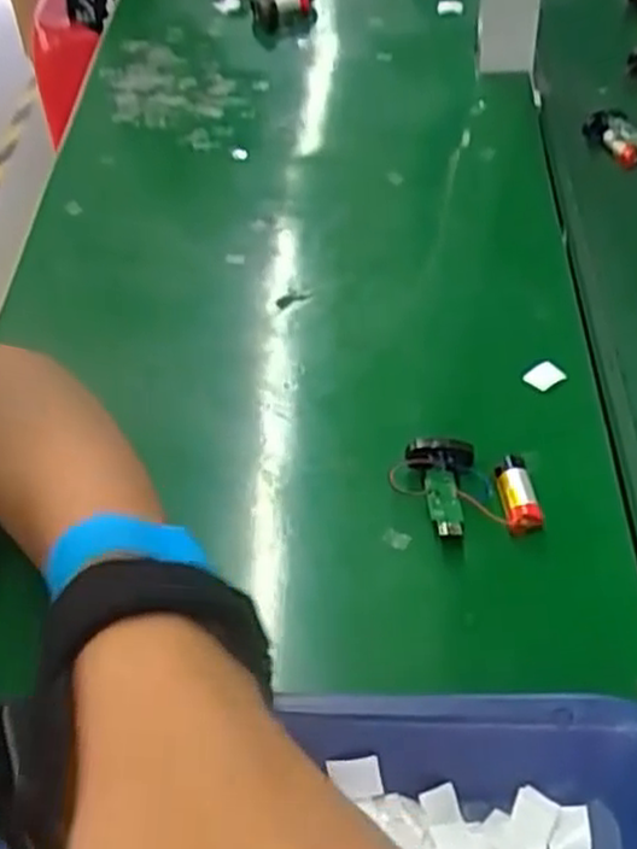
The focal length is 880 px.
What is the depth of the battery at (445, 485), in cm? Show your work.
Edge pixels: (390, 486), (534, 486)
True size ≈ 6.8 cm
Apparent size = 534 - 390 = 144 px
Depth = focal length * true size / apparent size = 880 * 6.8 / 144 = 41.6 cm
